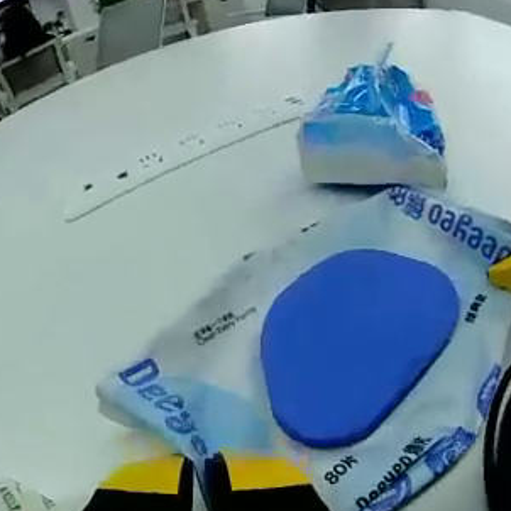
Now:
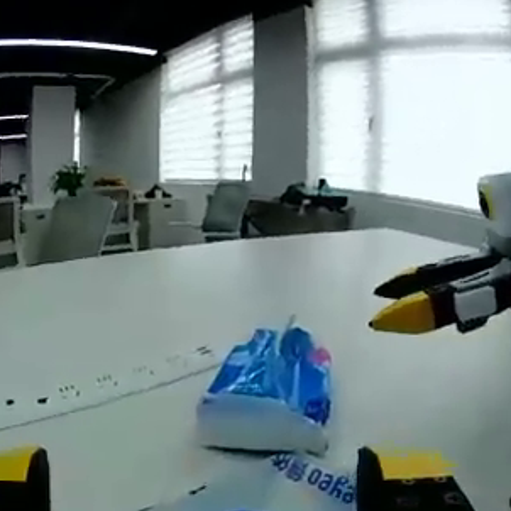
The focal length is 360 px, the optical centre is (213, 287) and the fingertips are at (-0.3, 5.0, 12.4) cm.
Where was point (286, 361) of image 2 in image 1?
[388, 91]
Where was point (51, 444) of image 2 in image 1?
[136, 212]
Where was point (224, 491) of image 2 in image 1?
[338, 227]
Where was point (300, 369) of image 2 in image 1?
[404, 104]
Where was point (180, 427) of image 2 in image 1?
[278, 169]
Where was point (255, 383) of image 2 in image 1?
[362, 103]
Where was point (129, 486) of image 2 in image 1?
[229, 237]
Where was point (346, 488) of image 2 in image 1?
[470, 229]
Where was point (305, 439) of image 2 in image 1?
[422, 168]
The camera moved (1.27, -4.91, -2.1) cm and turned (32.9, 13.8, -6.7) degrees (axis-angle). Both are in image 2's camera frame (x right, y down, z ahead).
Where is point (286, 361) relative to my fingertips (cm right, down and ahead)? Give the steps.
Same point in image 1: (388, 91)
Lens distortion: too large to triangulate
Estimated depth ≈ 31.1 cm
Right of the camera ≈ 6.6 cm
Down from the camera ≈ 6.6 cm
From the fingertips = (right, down, depth) − fingertips = (6.6, 6.6, 31.1) − (-0.3, 5.0, 12.4) = (6.9, 1.6, 18.7) cm
Would closing now pinch that exact spot? no
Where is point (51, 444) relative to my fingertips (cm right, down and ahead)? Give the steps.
Same point in image 1: (136, 212)
Lens distortion: too large to triangulate
Estimated depth ≈ 25.6 cm
Right of the camera ≈ -13.4 cm
Down from the camera ≈ 13.0 cm
From the fingertips = (right, down, depth) − fingertips = (-13.4, 13.0, 25.6) − (-0.3, 5.0, 12.4) = (-13.1, 8.0, 13.2) cm
Would closing now pinch that exact spot? no
